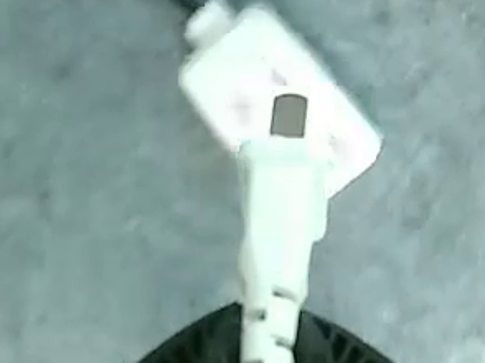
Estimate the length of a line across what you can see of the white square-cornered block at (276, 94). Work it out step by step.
True span: about 3.2 cm
Edges: (219, 141), (319, 60)
Span in pixels = sqrt((319 - 219)^2 + (141 - 60)^2) = 129 px
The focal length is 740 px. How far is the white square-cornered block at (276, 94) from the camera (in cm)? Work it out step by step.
Distance from the camera = focal length * true span / span in pixels = 740 * 3.2 / 129 = 18.4 cm
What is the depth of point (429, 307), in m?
0.21
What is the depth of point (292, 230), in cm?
12.3
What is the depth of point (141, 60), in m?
0.20
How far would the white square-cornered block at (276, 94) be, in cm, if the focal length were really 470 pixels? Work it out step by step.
Distance from the camera = focal length * true span / span in pixels = 470 * 3.2 / 129 = 11.7 cm
